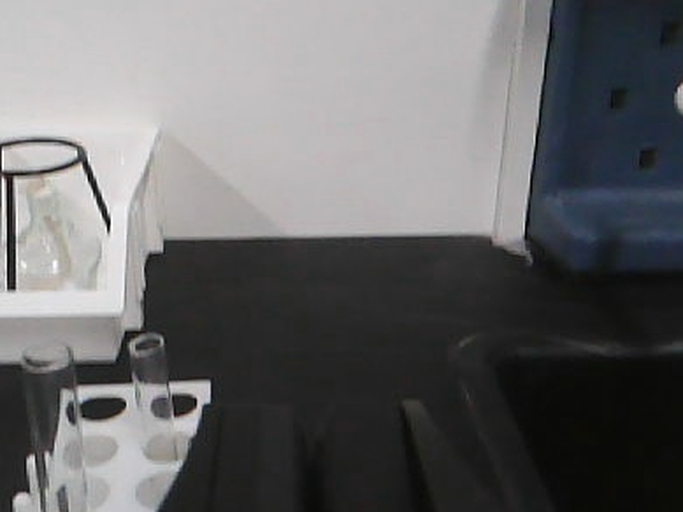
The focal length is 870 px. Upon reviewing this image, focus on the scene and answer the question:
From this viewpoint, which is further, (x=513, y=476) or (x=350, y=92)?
(x=350, y=92)

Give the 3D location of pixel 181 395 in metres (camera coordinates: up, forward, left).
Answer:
(-0.070, 0.438, 0.080)

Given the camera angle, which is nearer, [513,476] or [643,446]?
[513,476]

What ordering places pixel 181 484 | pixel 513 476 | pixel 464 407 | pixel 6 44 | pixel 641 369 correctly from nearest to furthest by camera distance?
pixel 181 484, pixel 513 476, pixel 464 407, pixel 641 369, pixel 6 44

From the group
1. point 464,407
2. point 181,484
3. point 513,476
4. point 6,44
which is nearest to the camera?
point 181,484

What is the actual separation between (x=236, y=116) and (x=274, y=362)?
0.817 feet

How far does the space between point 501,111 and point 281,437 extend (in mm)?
719

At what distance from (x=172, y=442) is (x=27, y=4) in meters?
0.471

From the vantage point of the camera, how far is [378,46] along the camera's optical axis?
0.754 m

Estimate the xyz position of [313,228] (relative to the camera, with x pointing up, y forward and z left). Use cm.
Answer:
(2.6, 82.6, 2.7)

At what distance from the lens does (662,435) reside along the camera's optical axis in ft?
2.233

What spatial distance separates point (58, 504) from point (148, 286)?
0.407 meters

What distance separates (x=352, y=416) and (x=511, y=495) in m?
0.426

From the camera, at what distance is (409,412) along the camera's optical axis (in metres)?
0.112

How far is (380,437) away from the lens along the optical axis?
106mm

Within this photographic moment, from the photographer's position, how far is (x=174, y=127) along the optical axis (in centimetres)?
77.0

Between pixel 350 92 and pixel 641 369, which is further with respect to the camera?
pixel 350 92

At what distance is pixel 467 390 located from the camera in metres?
0.604

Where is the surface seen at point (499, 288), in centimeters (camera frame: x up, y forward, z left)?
(-2.7, 73.9, -13.2)

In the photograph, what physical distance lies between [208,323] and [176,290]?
2.38 inches

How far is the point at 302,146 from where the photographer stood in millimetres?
788

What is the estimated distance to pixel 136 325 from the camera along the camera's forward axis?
654mm

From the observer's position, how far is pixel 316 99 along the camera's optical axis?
77.0cm
